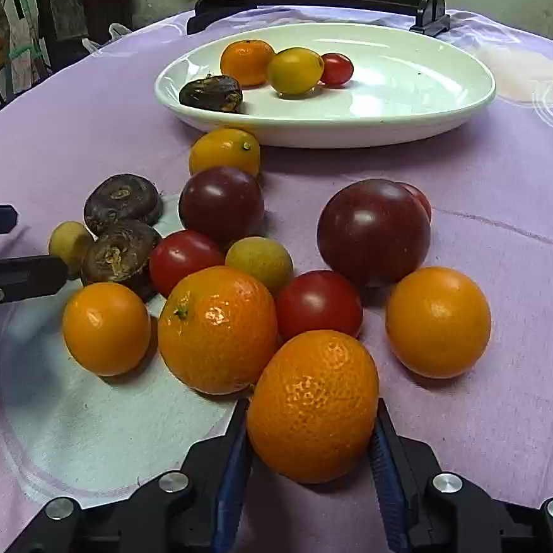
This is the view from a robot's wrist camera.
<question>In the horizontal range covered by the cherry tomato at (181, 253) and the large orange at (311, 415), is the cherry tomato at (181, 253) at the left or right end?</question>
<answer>left</answer>
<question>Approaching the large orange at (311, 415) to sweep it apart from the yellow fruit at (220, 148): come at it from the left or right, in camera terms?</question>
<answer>left</answer>
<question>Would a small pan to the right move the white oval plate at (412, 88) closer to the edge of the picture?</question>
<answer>no</answer>
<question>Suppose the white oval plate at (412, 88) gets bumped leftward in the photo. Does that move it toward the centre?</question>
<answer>yes</answer>
